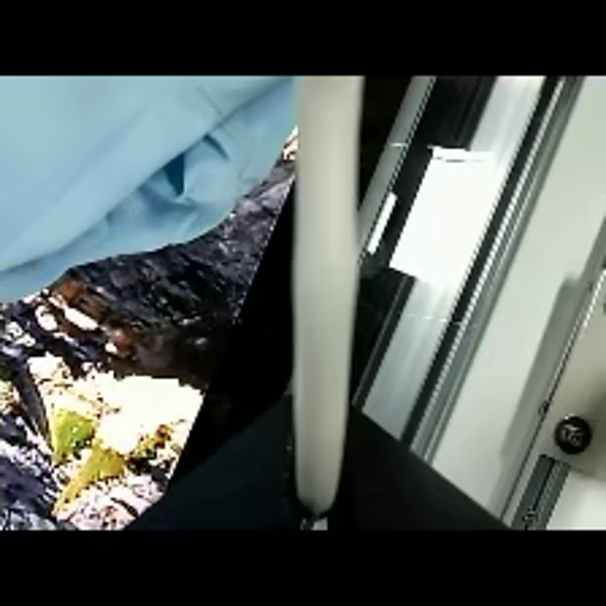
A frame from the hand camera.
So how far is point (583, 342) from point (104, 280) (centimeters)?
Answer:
26.0 centimeters
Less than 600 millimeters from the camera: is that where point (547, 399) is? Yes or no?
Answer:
yes
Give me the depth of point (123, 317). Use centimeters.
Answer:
36.7 centimeters
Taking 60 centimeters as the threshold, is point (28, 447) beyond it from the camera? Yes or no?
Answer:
no
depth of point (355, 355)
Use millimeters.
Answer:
335 millimeters
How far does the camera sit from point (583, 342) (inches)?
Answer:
13.1 inches
